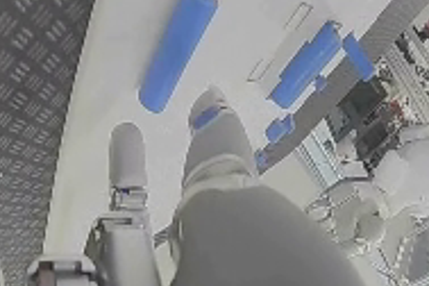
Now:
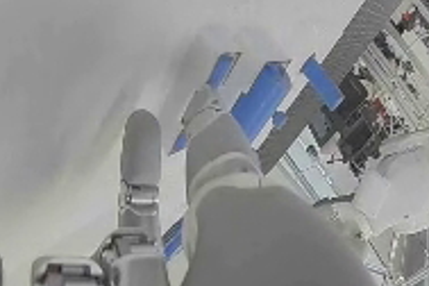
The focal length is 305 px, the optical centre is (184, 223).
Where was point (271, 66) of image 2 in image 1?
[330, 24]
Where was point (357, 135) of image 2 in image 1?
[373, 134]
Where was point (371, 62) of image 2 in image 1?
[392, 64]
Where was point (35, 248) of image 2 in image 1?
hidden
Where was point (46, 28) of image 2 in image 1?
out of view
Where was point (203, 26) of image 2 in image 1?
out of view
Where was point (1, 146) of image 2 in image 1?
[156, 13]
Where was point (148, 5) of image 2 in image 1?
out of view
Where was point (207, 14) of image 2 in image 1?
out of view
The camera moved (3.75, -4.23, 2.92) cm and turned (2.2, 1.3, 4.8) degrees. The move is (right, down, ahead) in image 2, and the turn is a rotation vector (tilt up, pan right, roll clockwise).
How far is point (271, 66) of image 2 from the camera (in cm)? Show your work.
In image 1: (330, 24)
Lens distortion: too large to triangulate
Depth ~ 15.1 cm
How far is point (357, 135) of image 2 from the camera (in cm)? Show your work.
In image 1: (373, 134)
Lens distortion: too large to triangulate
Depth ~ 170.9 cm
